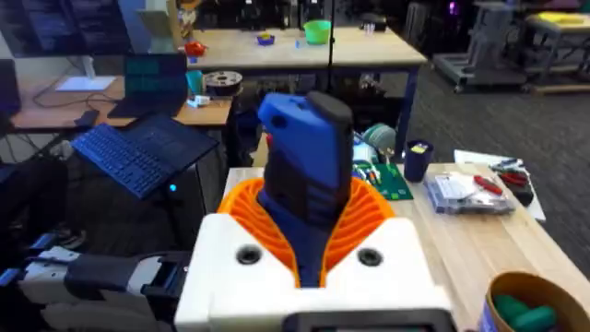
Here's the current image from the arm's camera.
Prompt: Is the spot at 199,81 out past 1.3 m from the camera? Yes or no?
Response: yes

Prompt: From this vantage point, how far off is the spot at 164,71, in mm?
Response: 1662 mm

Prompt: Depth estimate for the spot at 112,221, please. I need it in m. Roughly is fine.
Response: 2.06 m

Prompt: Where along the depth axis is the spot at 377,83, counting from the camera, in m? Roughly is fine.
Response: 2.94 m

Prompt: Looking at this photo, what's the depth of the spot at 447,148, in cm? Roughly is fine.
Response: 270 cm

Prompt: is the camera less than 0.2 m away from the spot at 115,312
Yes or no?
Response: no

